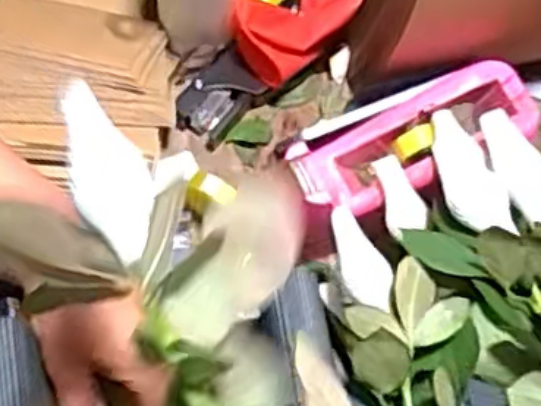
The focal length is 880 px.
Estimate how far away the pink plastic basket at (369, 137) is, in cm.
64.2
